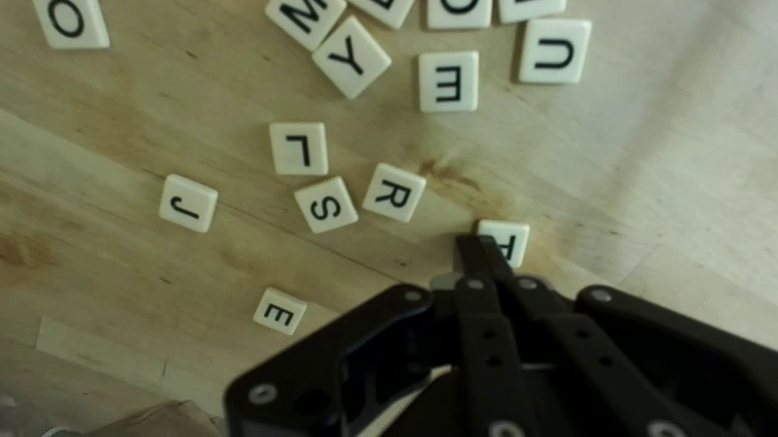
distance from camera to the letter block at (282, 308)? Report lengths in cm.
18.9
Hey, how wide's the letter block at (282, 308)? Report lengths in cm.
1.9
